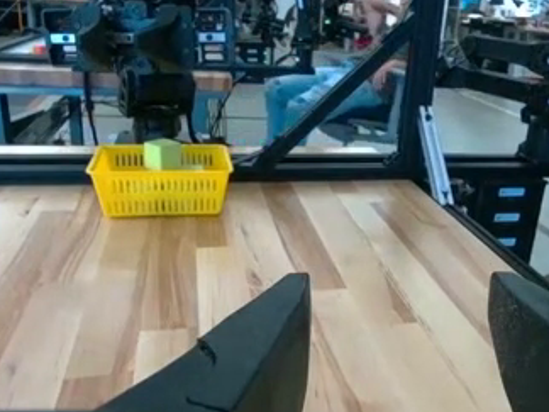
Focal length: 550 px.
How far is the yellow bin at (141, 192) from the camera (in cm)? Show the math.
Physical size ≈ 14.3 cm
Opposite edges: (92, 180), (227, 180)
Size in pixels = 227 - 92 = 135 px
Depth = focal length × physical size / size in pixels = 550 × 14.3 / 135 = 58.3 cm
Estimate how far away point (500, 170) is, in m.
0.873
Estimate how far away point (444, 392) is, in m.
0.380
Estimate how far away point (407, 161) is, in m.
0.831
